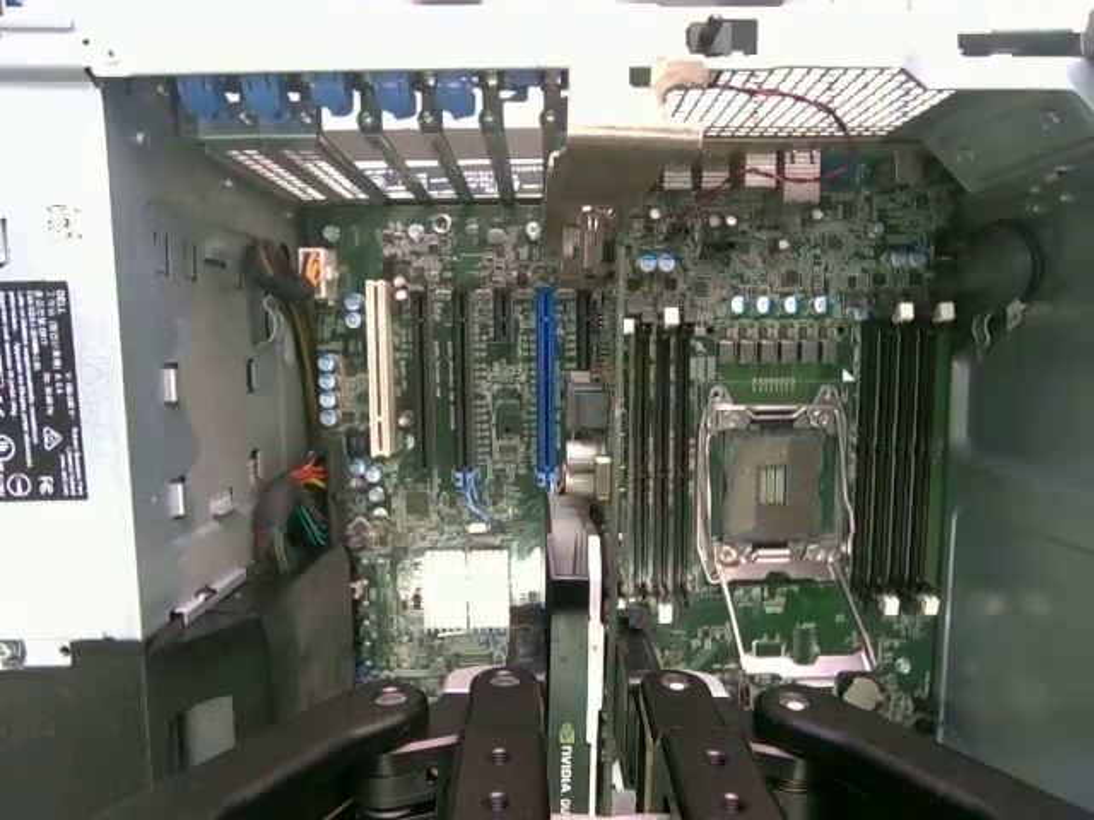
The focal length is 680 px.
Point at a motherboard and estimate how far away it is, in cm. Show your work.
Position in the image: (730, 376)
Endpoints: (322, 418), (944, 436)
Span in the image = √((944 − 322)² + (436 − 418)²) = 622 px
True span ≈ 31.7 cm
Depth = focal length × true span / span in the image = 680 × 31.7 / 622 = 34.7 cm
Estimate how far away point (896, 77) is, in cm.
22.8
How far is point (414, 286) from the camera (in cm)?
33.5
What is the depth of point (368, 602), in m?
0.352
